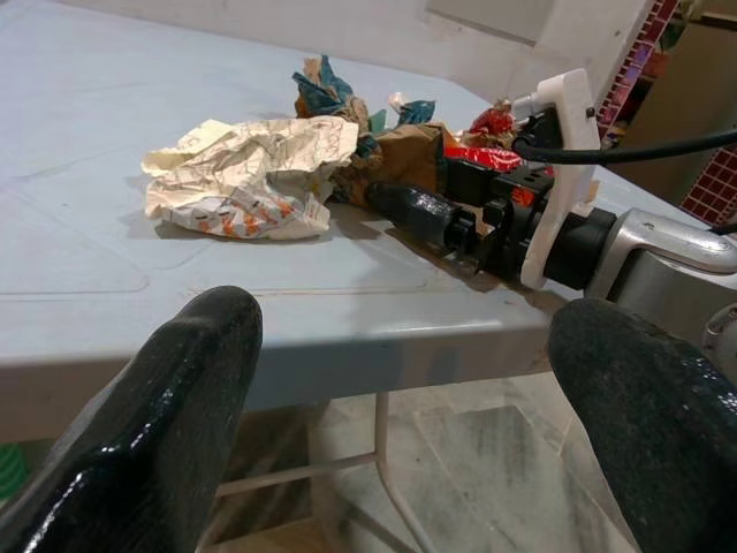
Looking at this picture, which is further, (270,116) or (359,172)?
(270,116)

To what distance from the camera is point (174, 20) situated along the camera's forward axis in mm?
822

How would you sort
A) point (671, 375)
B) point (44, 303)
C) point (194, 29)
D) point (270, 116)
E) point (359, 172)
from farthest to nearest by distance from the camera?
point (194, 29) → point (270, 116) → point (359, 172) → point (44, 303) → point (671, 375)

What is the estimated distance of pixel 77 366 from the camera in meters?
0.163

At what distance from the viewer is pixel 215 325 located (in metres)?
0.077

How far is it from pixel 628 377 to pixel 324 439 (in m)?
0.945

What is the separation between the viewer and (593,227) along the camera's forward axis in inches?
9.88

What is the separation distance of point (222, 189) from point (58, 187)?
91 mm

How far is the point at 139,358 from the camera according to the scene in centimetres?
6.7

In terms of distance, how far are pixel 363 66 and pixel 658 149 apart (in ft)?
2.633

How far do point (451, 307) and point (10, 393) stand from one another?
0.194 meters

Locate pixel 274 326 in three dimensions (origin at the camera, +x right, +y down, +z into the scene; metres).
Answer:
(-0.043, 0.022, 0.202)

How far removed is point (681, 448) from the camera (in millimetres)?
63

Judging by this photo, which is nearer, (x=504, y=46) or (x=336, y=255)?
(x=336, y=255)

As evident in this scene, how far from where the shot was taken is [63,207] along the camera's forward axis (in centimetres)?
23.5

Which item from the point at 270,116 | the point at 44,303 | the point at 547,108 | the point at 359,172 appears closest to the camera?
the point at 44,303

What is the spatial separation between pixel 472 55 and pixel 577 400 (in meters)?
1.057

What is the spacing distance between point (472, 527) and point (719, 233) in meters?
0.840

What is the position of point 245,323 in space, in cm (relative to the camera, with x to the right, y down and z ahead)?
(-2.5, 0.9, 9.1)

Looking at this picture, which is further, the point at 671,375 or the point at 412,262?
the point at 412,262

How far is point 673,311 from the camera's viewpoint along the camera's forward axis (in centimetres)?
22.6

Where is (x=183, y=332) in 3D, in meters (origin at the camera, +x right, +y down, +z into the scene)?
(-0.030, 0.009, 0.072)

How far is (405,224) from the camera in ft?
0.972
